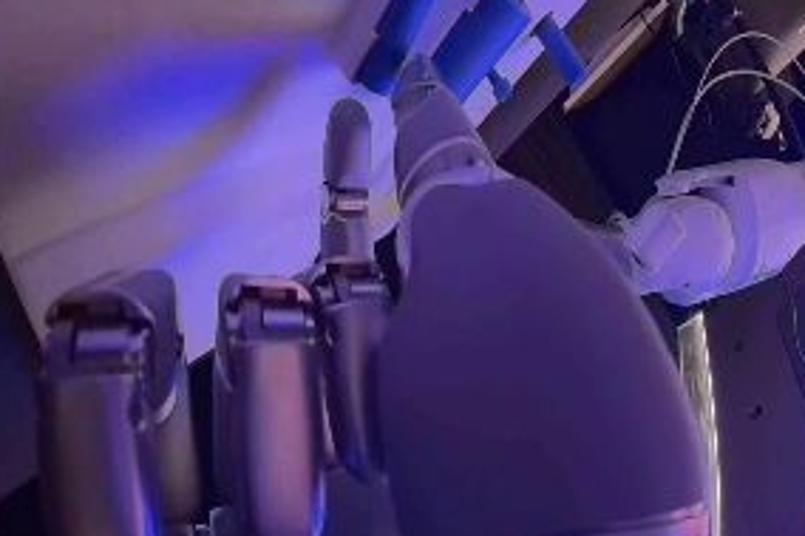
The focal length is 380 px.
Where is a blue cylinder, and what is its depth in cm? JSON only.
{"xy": [471, 46], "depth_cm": 13.4}
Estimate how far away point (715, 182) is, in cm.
30.6
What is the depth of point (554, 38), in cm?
22.4
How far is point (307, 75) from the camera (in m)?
0.13
